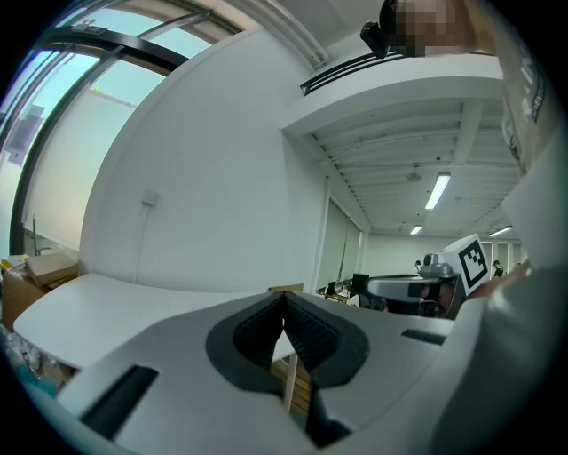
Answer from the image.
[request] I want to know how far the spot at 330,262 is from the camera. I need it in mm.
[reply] about 2557 millimeters
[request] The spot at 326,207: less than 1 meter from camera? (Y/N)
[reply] N
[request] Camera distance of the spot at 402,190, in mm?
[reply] about 1989 millimeters
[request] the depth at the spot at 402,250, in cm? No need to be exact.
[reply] about 354 centimeters
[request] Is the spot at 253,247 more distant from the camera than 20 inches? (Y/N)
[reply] Y
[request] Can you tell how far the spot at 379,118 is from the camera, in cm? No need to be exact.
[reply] about 102 centimeters
